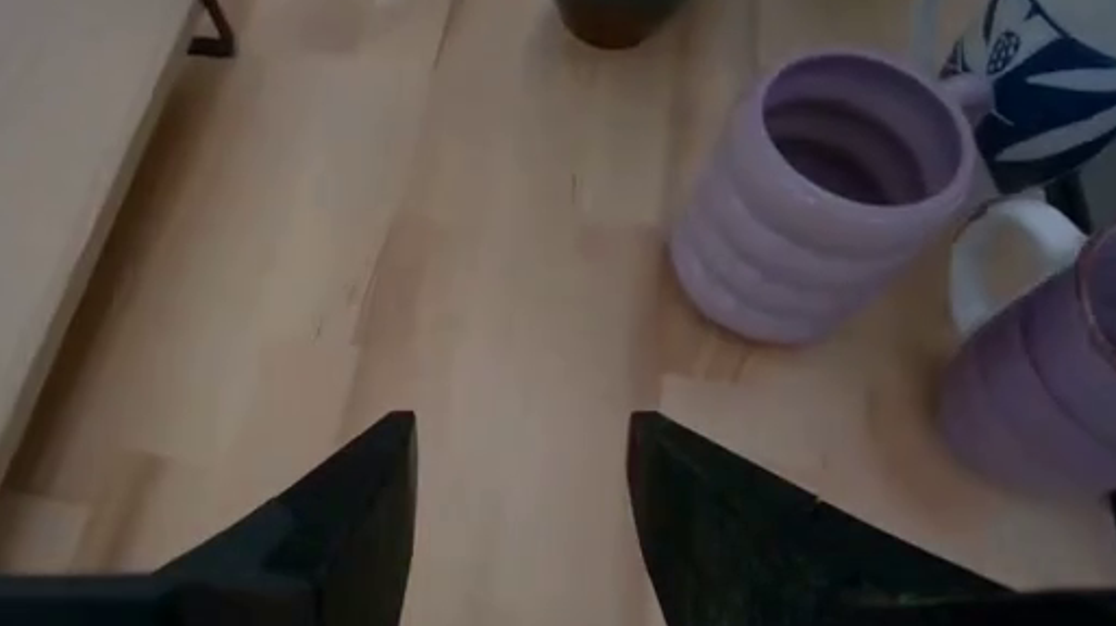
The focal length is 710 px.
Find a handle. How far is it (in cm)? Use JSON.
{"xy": [1023, 214], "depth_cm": 26.9}
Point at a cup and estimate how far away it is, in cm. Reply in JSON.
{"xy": [845, 227], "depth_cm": 24.6}
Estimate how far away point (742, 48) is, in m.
0.418
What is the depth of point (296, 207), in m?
0.361
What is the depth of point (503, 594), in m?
0.284
